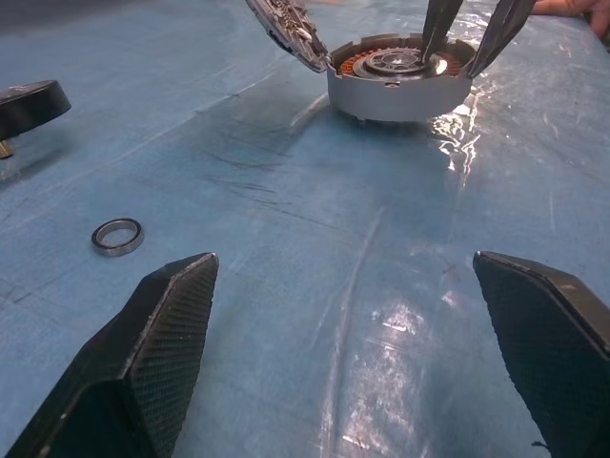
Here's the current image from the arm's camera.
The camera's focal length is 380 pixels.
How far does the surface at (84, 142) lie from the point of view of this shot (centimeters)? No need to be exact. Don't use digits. Twenty-two centimetres
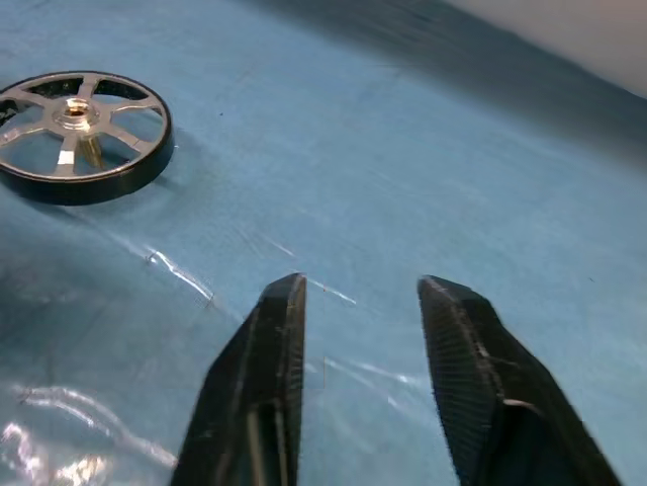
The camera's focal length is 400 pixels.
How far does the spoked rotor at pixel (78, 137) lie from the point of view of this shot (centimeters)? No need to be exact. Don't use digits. Nineteen centimetres
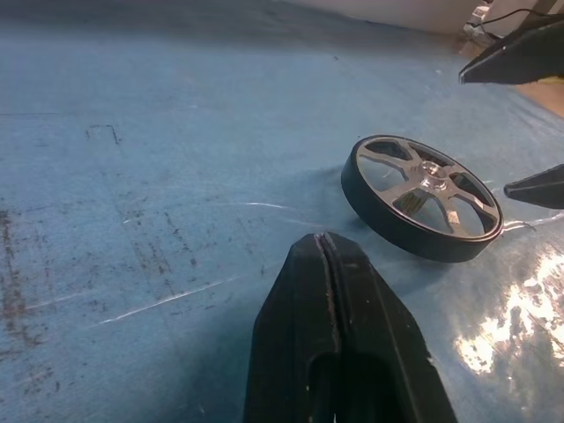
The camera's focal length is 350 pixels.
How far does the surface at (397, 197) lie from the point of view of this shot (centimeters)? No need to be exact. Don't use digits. Sixteen centimetres
